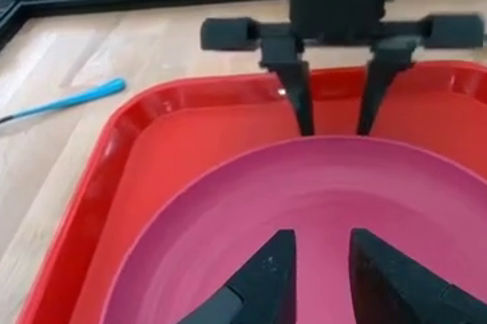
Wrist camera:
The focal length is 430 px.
Forward distance along the tool axis, fingertips to the red tray at (459, 109)? (in cm) Format: JSON
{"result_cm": 26.5}
